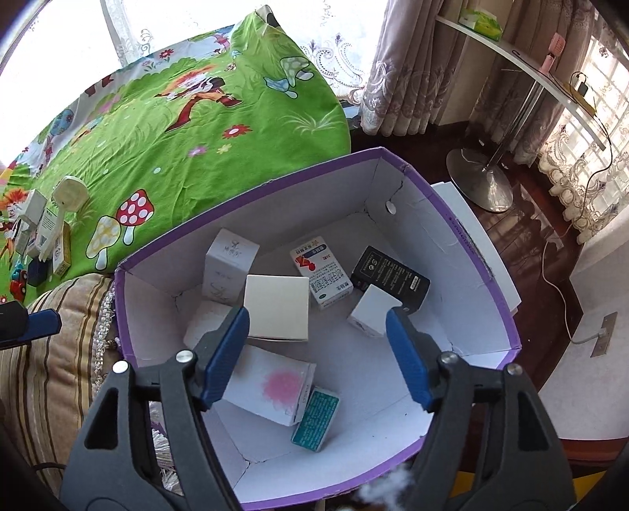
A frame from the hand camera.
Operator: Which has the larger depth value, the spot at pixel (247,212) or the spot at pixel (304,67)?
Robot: the spot at pixel (304,67)
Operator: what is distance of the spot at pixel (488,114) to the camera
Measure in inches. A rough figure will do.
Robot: 40 inches
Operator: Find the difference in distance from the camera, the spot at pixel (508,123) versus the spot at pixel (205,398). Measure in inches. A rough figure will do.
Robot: 33 inches
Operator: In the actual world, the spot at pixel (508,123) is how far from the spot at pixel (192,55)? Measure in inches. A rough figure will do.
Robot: 58 inches
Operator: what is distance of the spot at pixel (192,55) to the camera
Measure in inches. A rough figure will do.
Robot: 16 inches
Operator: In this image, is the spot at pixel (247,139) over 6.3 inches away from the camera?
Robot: yes
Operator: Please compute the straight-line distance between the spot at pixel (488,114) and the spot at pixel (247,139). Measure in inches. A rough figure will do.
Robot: 59 inches
